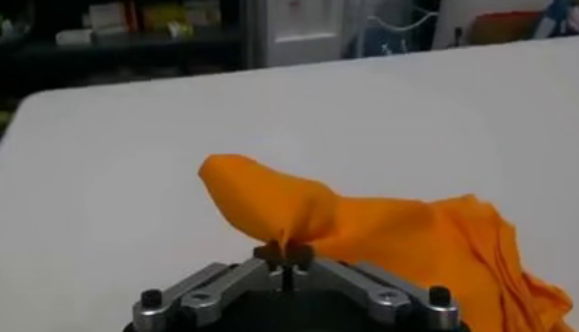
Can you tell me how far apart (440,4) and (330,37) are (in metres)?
0.468

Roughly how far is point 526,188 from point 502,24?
1.978 m

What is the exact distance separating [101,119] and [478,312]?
0.455 metres

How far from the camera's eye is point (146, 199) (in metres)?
0.416

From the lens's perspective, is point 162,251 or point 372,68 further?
point 372,68

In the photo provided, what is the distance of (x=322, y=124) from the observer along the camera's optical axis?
0.526 metres

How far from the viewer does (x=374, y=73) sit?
63.8cm

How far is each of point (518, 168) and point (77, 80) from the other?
1.736 m

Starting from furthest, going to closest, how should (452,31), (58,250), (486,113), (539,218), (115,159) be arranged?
(452,31) > (486,113) > (115,159) > (539,218) > (58,250)

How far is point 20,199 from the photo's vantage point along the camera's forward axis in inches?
16.27

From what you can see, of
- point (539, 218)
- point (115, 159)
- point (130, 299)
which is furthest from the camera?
point (115, 159)

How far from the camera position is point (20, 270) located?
345 millimetres

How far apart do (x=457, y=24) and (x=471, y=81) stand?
1.719 m

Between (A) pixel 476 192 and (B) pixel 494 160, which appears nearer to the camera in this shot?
(A) pixel 476 192

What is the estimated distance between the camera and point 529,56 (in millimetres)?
687

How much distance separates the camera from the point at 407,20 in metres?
2.004

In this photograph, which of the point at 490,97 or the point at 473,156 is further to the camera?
the point at 490,97

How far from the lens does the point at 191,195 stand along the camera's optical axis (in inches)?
16.64

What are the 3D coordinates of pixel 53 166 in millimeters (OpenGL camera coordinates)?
(-257, 0, -456)

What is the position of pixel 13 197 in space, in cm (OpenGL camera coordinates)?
(-27.4, -3.2, -41.5)

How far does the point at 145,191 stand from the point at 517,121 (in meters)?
0.436

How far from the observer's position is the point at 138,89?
0.595m

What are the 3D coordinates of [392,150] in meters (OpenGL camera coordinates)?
(0.111, 0.018, -0.485)
